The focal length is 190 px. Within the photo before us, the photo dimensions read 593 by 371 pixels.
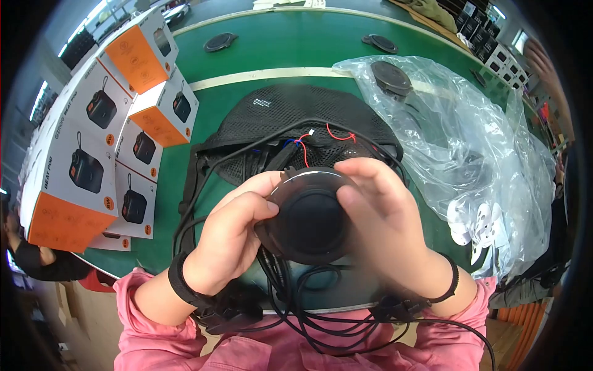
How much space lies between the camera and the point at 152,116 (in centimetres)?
20.6

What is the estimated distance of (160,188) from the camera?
10.73 inches

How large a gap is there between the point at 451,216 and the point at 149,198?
507 millimetres

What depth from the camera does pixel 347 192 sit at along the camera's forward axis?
0.143 m

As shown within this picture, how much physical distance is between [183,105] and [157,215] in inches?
7.48

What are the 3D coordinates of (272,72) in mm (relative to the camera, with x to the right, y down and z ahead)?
(-34, -236, 331)

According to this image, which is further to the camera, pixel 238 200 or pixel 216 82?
pixel 216 82

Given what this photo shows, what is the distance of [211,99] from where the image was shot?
324mm

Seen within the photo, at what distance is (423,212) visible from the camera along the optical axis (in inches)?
9.66

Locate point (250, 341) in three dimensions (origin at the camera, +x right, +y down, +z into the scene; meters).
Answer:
(-0.049, 0.191, 0.178)

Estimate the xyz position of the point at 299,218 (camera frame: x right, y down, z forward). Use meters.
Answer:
(0.009, 0.025, 0.157)

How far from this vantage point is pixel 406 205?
0.128 m

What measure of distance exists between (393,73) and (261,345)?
0.512 meters

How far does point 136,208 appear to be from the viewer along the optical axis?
214 millimetres

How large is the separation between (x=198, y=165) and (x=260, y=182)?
0.526 ft

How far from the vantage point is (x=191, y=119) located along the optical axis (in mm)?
296

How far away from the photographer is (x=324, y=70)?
1.083ft

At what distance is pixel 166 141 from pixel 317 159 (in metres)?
0.256

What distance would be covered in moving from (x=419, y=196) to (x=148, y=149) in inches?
17.74
